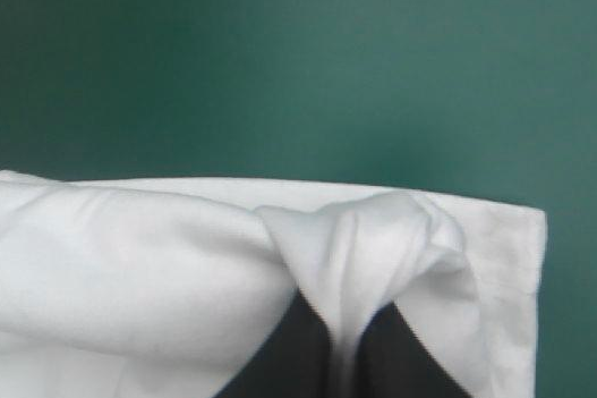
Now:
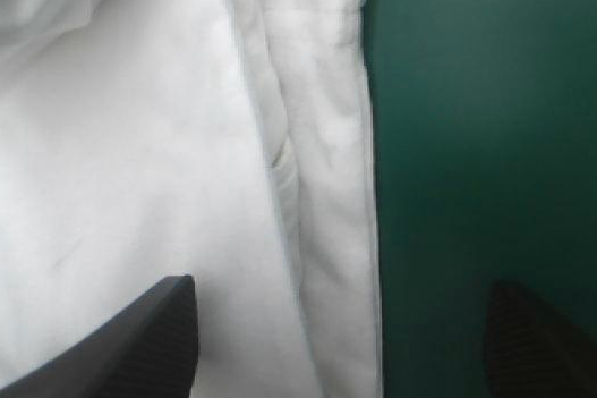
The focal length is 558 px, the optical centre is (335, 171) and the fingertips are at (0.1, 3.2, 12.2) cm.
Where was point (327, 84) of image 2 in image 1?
[511, 321]
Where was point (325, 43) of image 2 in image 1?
[518, 292]
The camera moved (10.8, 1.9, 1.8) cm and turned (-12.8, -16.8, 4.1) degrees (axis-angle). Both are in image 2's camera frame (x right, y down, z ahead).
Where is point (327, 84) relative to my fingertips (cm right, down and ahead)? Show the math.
In image 1: (511, 321)
Lens distortion: small
With the camera's turn undone = (511, 321) rotated by (12.8, 16.8, -4.1) degrees = (713, 184)
Shift in x = 713 - 327 = 386 px
Pixels from centre = 713 - 335 = 378 px
Depth = (focal length · move right - pixels from centre · move ahead) / shift = (558 · 10.8 - 378 · 1.8) / 386 = (6026.4 - 680.4) / 386 = 5346 / 386 = 13.8 cm
Right of the camera = (x - centre x) · depth / focal length = (327 - 335) · 13.8 / 558 = -0.2 cm
Down from the camera = (y - centre y) · depth / focal length = (84 - 171) · 13.8 / 558 = -2.2 cm
From the fingertips = (right, down, depth) - fingertips = (-0.2, -2.2, 13.8) - (0.1, 3.2, 12.2) = (-0.3, -5.4, 1.6) cm
Between the fingers? no
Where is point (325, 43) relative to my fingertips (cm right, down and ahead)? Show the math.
In image 1: (518, 292)
Lens distortion: small
With the camera's turn undone = (518, 292) rotated by (12.8, 16.8, -4.1) degrees = (724, 152)
Shift in x = 724 - 325 = 399 px
Pixels from centre = 724 - 335 = 389 px
Depth = (focal length · move right - pixels from centre · move ahead) / shift = (558 · 10.8 - 389 · 1.8) / 399 = (6026.4 - 700.2) / 399 = 5326.2 / 399 = 13.3 cm
Right of the camera = (x - centre x) · depth / focal length = (325 - 335) · 13.3 / 558 = -0.2 cm
Down from the camera = (y - centre y) · depth / focal length = (43 - 171) · 13.3 / 558 = -3.1 cm
From the fingertips = (right, down, depth) - fingertips = (-0.2, -3.1, 13.3) - (0.1, 3.2, 12.2) = (-0.3, -6.3, 1.1) cm
Between the fingers? no
